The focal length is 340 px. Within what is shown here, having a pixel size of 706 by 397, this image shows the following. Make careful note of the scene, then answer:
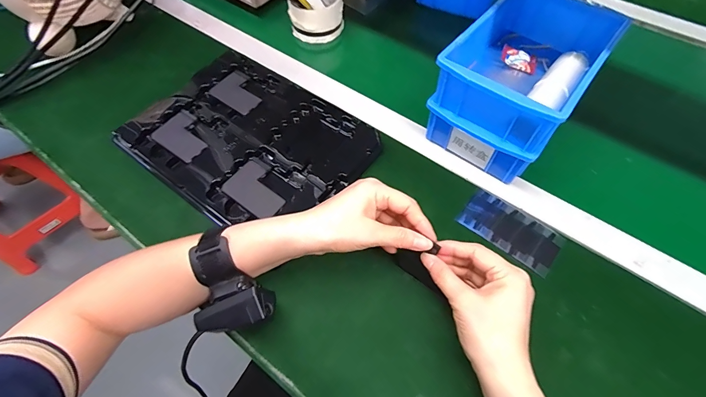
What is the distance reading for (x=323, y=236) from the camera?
297 millimetres

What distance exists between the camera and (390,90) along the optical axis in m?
0.78

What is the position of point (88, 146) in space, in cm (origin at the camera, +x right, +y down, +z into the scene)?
(-34.5, -6.8, 44.8)

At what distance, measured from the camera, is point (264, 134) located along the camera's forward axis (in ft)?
1.47

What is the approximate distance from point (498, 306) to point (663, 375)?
0.20 m

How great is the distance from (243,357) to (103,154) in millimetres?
438

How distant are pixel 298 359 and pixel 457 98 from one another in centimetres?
31.3

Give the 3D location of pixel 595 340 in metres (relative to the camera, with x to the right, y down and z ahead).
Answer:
(0.235, 0.137, 0.333)

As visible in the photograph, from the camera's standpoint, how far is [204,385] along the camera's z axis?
0.64 m

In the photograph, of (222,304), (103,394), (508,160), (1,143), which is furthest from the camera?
(1,143)

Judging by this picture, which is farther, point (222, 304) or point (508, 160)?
point (508, 160)

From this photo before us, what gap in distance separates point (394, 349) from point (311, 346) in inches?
3.17

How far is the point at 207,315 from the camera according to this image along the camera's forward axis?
309mm

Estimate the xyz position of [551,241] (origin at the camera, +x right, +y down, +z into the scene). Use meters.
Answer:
(0.222, 0.048, 0.383)

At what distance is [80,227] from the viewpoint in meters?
1.17

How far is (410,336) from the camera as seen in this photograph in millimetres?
335

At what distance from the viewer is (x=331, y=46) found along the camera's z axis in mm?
586

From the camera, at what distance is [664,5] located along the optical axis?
628 mm

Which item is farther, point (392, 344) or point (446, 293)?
point (392, 344)

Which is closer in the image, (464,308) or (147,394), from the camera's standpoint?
(464,308)

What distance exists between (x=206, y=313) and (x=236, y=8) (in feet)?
1.93

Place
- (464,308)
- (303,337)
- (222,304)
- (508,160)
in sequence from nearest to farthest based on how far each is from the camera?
(464,308)
(222,304)
(303,337)
(508,160)

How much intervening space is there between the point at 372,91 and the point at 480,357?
643 mm
